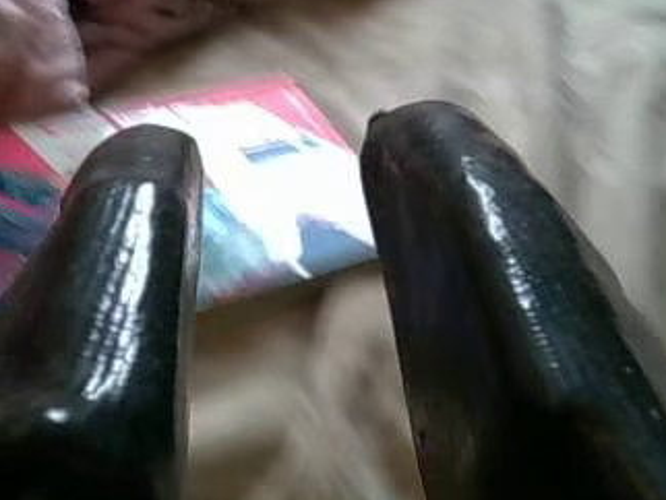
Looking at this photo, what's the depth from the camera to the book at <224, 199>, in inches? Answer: 15.0 inches
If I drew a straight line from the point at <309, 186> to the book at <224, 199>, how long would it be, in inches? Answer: 1.6 inches
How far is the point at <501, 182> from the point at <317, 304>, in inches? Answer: 10.8 inches
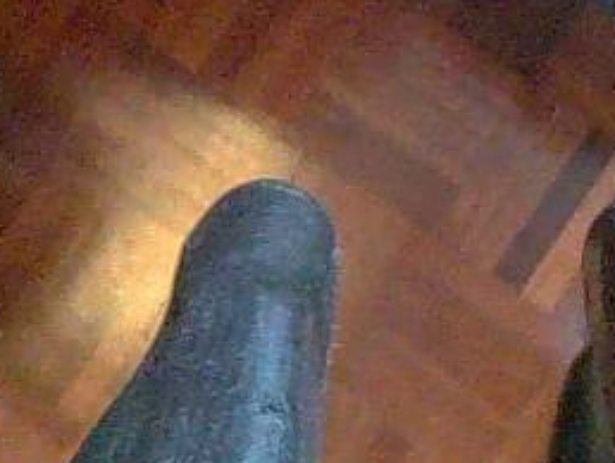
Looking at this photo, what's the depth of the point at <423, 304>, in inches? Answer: 25.8 inches
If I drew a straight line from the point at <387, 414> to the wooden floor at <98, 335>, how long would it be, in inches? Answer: 8.1 inches
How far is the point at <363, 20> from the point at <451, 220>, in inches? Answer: 5.9 inches
